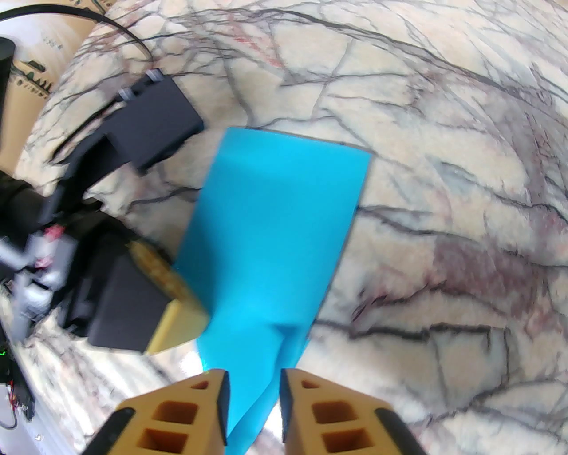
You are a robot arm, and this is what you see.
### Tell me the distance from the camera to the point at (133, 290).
0.131m

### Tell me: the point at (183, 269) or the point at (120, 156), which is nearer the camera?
The point at (120, 156)

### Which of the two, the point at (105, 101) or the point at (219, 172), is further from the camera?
The point at (105, 101)

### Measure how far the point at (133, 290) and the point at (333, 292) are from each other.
0.099m

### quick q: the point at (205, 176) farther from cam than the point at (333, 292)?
Yes

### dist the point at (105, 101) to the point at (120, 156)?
0.216m

